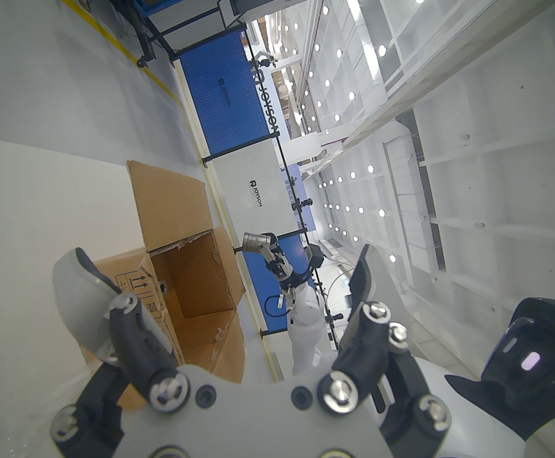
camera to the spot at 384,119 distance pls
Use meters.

5.18

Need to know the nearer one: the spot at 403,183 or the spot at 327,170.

spot at 403,183

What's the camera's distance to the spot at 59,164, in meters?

0.34

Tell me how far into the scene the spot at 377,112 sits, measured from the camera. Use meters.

5.01

